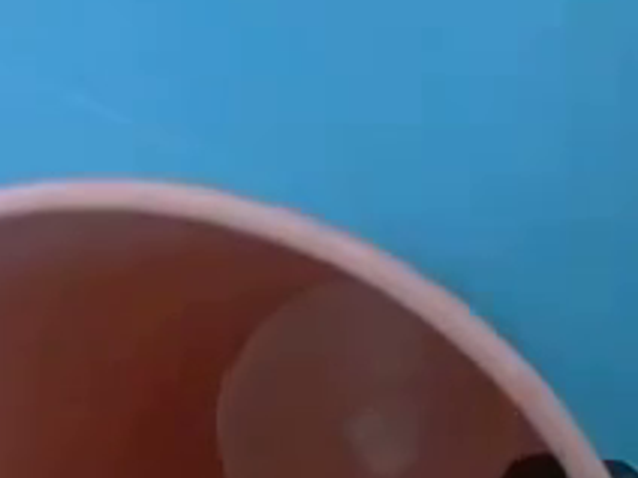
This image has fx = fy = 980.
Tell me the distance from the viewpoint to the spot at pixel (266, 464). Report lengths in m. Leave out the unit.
0.162

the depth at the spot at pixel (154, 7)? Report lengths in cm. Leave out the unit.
18.4

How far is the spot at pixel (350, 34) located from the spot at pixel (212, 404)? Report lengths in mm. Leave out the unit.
67

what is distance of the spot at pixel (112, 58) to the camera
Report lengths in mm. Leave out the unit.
186

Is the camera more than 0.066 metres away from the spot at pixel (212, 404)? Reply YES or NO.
YES

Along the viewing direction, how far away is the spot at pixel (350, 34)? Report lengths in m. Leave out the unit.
0.174

